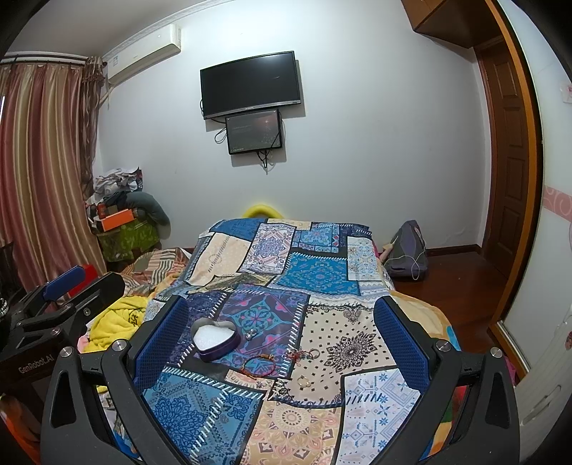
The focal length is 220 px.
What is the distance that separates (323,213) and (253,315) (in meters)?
1.306

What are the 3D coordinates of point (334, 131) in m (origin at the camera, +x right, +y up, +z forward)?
(0.398, 0.753, 1.426)

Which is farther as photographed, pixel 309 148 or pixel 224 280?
pixel 309 148

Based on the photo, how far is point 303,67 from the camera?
1.261m

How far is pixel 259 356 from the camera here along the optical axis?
384 millimetres

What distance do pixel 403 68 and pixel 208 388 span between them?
2.083 m

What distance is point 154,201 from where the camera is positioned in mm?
1640

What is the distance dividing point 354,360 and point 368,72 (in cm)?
176.4

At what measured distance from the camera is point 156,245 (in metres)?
1.857

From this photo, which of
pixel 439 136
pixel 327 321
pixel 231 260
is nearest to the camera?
pixel 327 321

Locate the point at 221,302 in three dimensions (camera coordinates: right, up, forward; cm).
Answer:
(-14.5, -16.6, 53.0)

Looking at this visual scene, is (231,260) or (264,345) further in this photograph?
(231,260)

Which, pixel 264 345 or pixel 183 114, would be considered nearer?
pixel 264 345

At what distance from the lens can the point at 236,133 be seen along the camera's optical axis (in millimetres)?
1442

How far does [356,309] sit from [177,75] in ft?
6.730

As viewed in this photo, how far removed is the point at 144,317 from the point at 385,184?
168.5cm

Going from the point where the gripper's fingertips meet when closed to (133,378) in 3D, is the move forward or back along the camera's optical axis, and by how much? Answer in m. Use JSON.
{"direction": "back", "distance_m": 0.073}

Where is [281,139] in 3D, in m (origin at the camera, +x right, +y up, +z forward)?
(0.018, 0.677, 1.439)

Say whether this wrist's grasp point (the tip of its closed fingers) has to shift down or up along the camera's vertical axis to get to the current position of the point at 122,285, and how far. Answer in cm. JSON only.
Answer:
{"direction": "down", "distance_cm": 2.8}

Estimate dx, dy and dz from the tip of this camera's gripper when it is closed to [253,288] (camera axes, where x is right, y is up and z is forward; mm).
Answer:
(-69, -103, 451)

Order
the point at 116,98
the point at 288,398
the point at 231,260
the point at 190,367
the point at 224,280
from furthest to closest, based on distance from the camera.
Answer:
the point at 116,98
the point at 231,260
the point at 224,280
the point at 190,367
the point at 288,398

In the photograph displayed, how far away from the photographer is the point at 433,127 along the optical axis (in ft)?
4.175

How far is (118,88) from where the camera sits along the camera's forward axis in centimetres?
140.7

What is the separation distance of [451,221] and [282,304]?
187.0cm

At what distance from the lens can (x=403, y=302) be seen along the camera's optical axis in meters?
0.464

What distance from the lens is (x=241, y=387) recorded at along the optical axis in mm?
312

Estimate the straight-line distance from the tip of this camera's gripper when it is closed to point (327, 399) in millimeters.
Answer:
279
